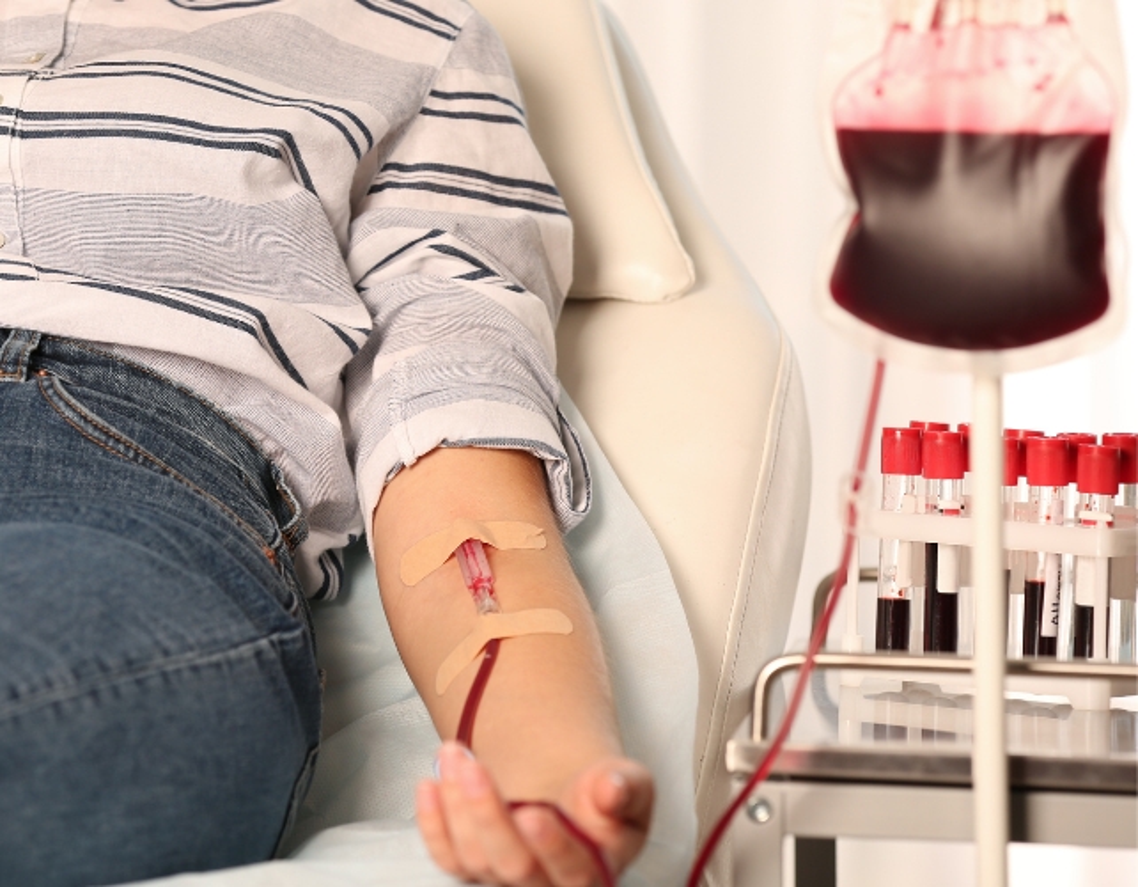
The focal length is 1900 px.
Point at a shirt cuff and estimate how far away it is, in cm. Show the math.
Position in the image: (488, 437)
Edges: (373, 449), (584, 455)
Size in pixels = √((584 − 373)² + (455 − 449)²) = 211 px
Physical size ≈ 10.3 cm
Depth = focal length × physical size ÷ size in pixels = 1900 × 10.3 ÷ 211 = 92.7 cm
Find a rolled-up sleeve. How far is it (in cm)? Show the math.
Position in the image: (461, 288)
Edges: (369, 533), (475, 15)
Size in pixels = √((475 − 369)² + (533 − 15)²) = 529 px
Physical size ≈ 27.9 cm
Depth = focal length × physical size ÷ size in pixels = 1900 × 27.9 ÷ 529 = 100.2 cm
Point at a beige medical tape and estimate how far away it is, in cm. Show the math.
Position in the image: (458, 536)
Edges: (399, 563), (539, 527)
Size in pixels = √((539 − 399)² + (563 − 527)²) = 145 px
Physical size ≈ 6.7 cm
Depth = focal length × physical size ÷ size in pixels = 1900 × 6.7 ÷ 145 = 87.8 cm
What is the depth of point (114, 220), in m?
0.94
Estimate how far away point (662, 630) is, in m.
0.93
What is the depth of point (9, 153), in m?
0.95
